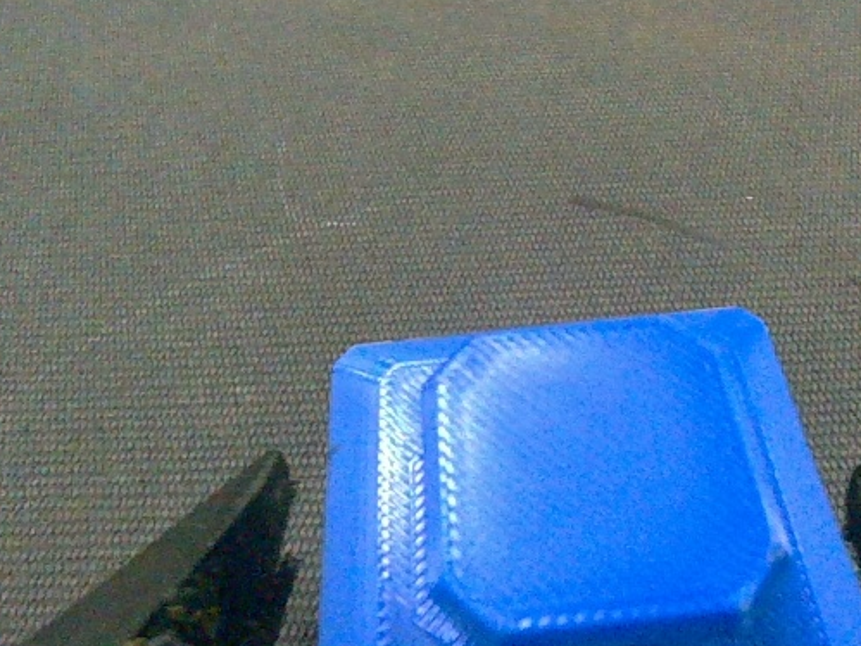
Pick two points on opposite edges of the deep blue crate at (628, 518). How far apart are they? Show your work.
Actual size ≈ 5.1 cm
Edge pixels: (326, 518), (832, 518)
Size in the image = 832 - 326 = 506 px
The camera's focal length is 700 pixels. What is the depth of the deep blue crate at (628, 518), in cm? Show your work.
Distance from the camera = focal length * actual size / size in the image = 700 * 5.1 / 506 = 7.1 cm
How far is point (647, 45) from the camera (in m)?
0.226
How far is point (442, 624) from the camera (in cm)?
6.4
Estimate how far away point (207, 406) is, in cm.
15.0
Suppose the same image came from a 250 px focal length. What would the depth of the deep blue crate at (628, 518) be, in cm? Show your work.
Distance from the camera = focal length * actual size / size in the image = 250 * 5.1 / 506 = 2.5 cm
